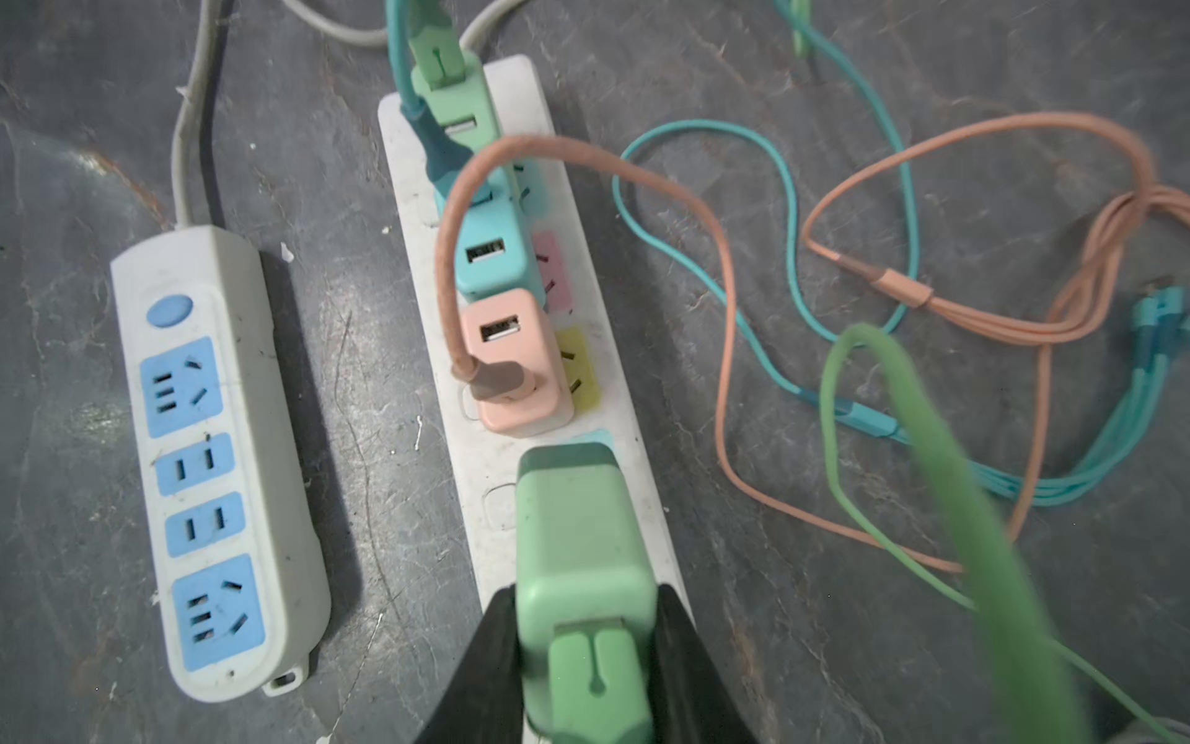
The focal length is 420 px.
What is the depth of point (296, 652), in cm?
17.0
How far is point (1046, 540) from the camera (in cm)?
18.3
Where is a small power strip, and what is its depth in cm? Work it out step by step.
Location: (237, 556)
Opposite edges: (186, 228), (258, 687)
Size in pixels = √((258 − 186)² + (687 − 228)²) = 465 px
True size ≈ 18.8 cm
Distance from the camera = focal length × true size / size in pixels = 420 × 18.8 / 465 = 17.0 cm
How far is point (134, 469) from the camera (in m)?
0.21
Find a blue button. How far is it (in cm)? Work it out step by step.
Location: (171, 308)
Opposite edges: (149, 322), (190, 299)
Size in pixels = √((190 − 149)² + (322 − 299)²) = 47 px
True size ≈ 2.0 cm
Distance from the camera = focal length × true size / size in pixels = 420 × 2.0 / 47 = 17.9 cm
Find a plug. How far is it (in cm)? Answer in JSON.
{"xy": [506, 323], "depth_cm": 13.2}
